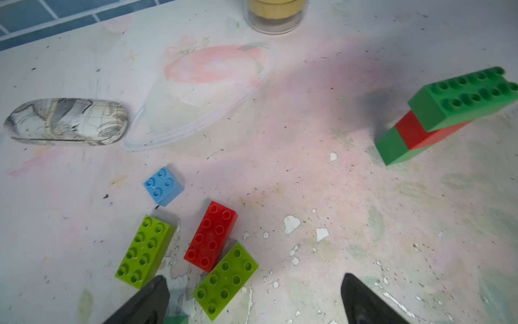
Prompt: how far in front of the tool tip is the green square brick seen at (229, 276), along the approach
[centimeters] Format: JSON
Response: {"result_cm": 5.5}

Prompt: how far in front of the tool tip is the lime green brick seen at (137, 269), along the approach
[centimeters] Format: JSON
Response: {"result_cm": 6.4}

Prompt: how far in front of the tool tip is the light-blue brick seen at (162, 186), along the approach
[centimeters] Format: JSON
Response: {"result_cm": 12.5}

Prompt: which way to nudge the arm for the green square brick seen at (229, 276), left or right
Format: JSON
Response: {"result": "left"}

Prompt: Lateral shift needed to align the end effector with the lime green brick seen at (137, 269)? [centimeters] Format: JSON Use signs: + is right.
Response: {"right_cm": -12.0}

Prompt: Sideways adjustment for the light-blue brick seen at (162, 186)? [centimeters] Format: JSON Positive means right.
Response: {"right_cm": -10.8}

